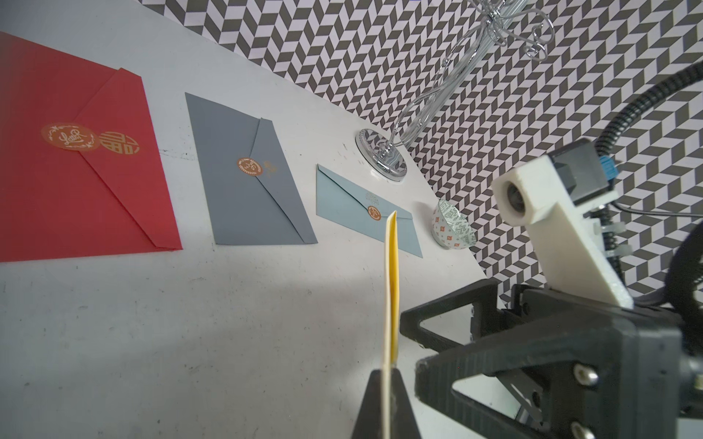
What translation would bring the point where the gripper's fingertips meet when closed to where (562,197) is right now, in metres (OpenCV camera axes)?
(0.099, -0.070, 0.033)

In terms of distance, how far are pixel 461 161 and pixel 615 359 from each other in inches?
28.02

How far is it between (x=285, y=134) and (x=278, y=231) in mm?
204

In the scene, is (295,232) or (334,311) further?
(295,232)

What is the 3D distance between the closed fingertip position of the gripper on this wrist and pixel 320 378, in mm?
159

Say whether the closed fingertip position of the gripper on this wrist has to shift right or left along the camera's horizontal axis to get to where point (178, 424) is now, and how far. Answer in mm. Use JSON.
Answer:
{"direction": "left", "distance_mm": 125}

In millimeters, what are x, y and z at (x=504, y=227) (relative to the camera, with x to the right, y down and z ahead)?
(347, -22, 652)

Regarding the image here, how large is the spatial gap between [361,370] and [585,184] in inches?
9.40

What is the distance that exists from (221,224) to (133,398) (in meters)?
0.144

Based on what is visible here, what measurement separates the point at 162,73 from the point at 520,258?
2.482 ft

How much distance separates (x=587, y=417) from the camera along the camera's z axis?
96 millimetres

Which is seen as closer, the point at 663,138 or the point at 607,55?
the point at 663,138

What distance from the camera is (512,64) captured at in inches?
25.45

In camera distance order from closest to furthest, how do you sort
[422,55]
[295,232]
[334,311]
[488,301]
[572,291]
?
1. [572,291]
2. [488,301]
3. [334,311]
4. [295,232]
5. [422,55]

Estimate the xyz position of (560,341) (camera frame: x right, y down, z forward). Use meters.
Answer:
(0.073, 0.038, 0.096)

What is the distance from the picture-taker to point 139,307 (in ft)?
0.578

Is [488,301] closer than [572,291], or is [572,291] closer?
[572,291]

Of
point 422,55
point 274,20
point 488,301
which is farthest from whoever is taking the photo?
point 422,55

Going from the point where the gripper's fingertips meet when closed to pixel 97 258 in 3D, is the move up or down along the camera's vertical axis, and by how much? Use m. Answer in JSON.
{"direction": "up", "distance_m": 0.036}

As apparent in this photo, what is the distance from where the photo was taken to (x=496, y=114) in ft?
2.195

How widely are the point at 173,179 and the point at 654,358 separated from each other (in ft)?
1.172

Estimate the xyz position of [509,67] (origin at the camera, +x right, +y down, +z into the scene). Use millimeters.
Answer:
(361, -419, 650)

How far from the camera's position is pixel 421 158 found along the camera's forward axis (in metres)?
0.824

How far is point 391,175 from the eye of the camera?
0.570 meters

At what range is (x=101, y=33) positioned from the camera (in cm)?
29.4

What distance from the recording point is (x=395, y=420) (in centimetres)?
6.6

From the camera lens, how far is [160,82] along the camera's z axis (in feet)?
1.011
